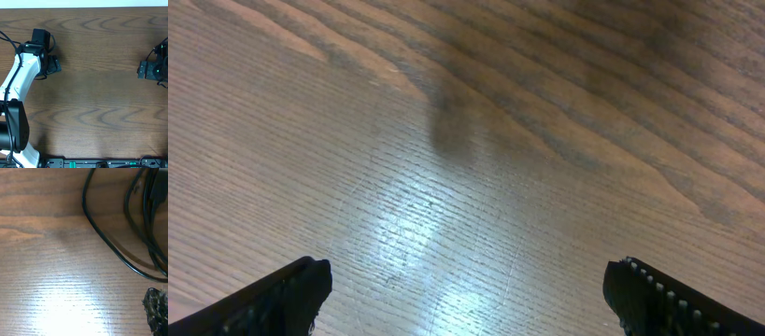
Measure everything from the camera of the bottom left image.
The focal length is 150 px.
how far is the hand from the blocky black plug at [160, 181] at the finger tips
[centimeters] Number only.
14.2
